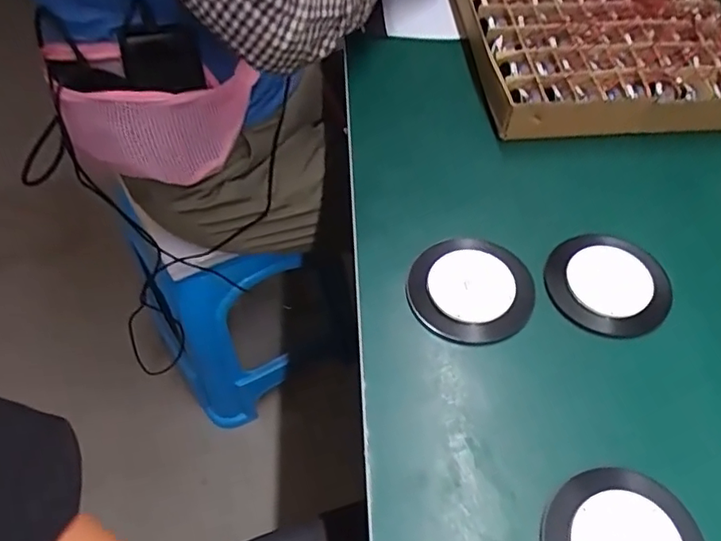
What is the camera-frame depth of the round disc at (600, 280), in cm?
44.1
